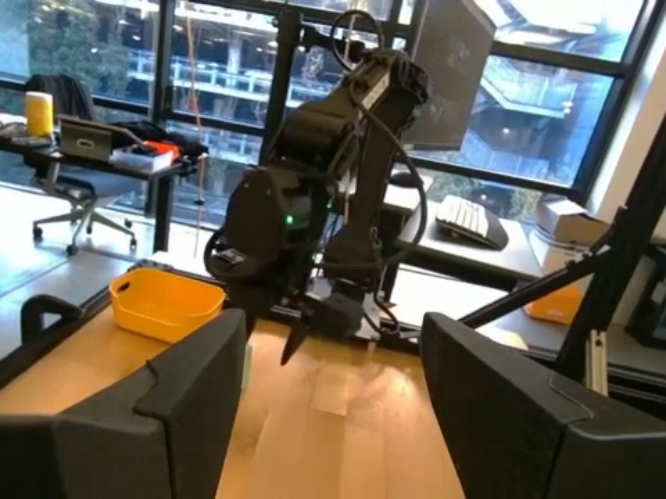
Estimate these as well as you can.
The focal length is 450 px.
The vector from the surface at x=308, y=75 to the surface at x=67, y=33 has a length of 191 centimeters.
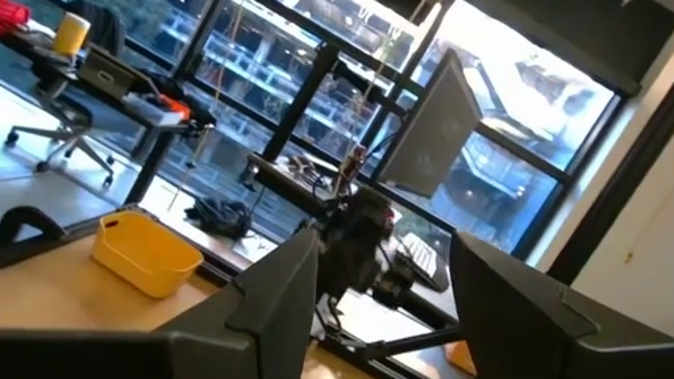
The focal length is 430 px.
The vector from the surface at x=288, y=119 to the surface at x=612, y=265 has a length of 271 centimeters.
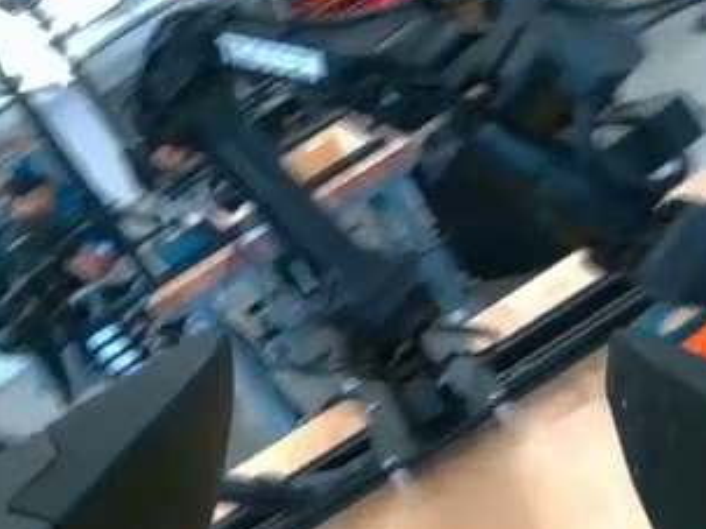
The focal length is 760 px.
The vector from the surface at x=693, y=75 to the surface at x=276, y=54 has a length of 371 centimeters.
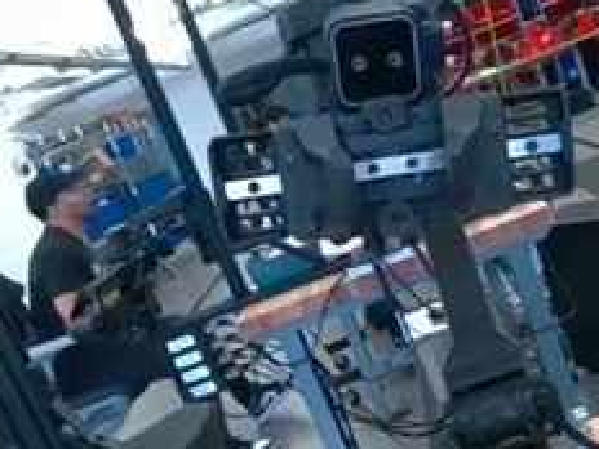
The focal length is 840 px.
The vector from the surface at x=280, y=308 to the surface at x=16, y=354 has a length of 132 centimeters.
